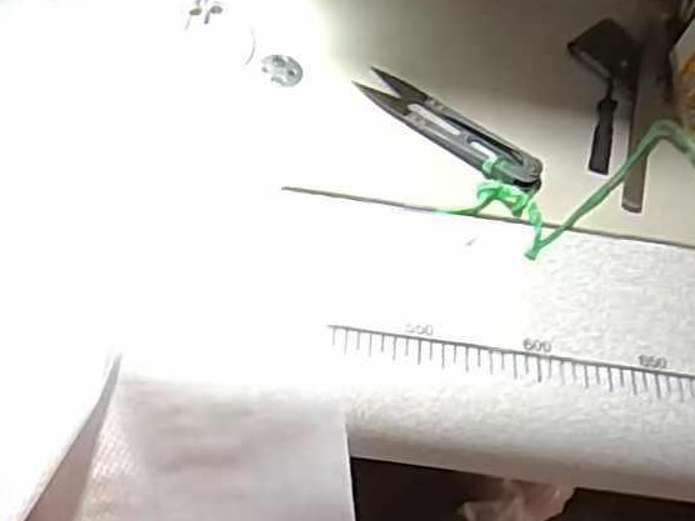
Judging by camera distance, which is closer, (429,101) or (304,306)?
(304,306)

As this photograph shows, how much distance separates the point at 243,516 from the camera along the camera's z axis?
0.305 metres

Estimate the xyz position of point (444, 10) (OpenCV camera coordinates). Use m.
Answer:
(0.053, -0.136, 0.410)

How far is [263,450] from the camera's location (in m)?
0.300

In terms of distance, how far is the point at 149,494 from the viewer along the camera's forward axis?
29.9cm

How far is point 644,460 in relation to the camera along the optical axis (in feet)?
1.014

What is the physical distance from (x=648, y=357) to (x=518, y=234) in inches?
2.97

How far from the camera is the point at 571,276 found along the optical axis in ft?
1.102

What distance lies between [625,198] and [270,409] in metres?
0.198

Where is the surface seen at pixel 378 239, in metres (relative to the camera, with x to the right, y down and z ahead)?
(0.013, -0.009, 0.332)

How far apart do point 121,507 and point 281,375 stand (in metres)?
0.085

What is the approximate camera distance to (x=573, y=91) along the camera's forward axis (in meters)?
0.393

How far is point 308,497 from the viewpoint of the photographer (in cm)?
30.0

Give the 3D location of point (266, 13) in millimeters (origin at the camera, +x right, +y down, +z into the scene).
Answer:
(-42, -130, 390)

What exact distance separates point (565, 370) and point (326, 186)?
12.9 centimetres

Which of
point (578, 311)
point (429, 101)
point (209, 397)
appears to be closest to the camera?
point (209, 397)

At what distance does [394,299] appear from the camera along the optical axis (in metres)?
0.317

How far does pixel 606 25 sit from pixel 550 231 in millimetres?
144

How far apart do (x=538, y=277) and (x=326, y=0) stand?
0.188 meters

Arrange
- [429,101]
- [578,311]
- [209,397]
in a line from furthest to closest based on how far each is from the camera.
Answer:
[429,101] > [578,311] > [209,397]

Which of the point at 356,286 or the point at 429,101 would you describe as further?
the point at 429,101

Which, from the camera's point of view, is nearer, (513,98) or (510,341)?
(510,341)

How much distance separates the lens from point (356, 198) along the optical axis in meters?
0.340
